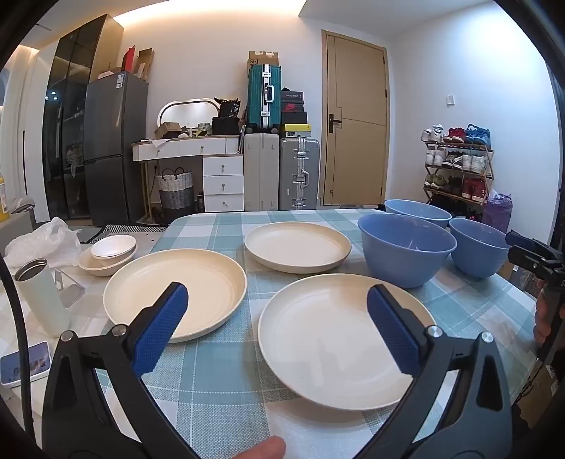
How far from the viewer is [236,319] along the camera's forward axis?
294 mm

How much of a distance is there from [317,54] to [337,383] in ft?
12.028

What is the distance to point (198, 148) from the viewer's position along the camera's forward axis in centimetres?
226.2

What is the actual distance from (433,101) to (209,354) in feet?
10.999

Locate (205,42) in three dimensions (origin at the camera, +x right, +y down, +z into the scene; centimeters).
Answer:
(-105.7, -261.0, 219.1)

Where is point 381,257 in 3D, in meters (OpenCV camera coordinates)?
(0.170, 0.060, 0.327)

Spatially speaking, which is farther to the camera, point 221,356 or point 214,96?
point 214,96

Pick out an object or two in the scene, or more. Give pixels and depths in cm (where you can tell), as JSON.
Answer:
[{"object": "crumpled plastic bag", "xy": [39, 244]}, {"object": "white cylindrical flask", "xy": [42, 297]}, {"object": "blue-and-white checked tablecloth", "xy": [219, 381], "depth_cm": 18.8}]

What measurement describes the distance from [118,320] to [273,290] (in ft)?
0.867

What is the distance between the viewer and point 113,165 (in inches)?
76.18

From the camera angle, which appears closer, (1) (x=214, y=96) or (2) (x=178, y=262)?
(2) (x=178, y=262)

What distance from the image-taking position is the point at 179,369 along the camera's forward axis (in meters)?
0.195

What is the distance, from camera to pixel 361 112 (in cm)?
292.1

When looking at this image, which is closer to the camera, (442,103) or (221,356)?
(221,356)

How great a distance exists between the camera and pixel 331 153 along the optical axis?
307.5 centimetres

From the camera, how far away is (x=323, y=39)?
2462 millimetres

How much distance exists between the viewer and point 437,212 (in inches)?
20.66

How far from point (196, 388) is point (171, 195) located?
244.8 centimetres
